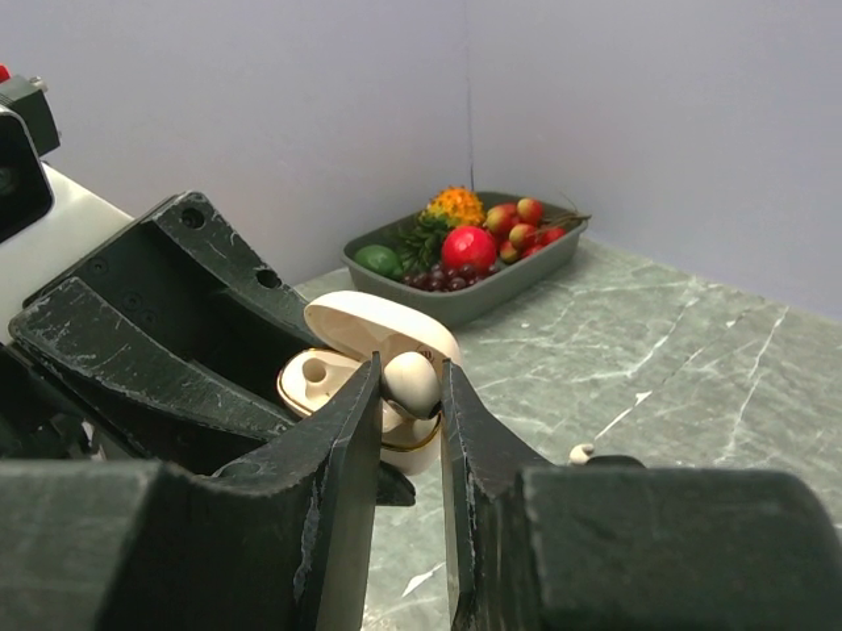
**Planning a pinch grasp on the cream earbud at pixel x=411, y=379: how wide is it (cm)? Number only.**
1.6

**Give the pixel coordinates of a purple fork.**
Purple fork not visible.

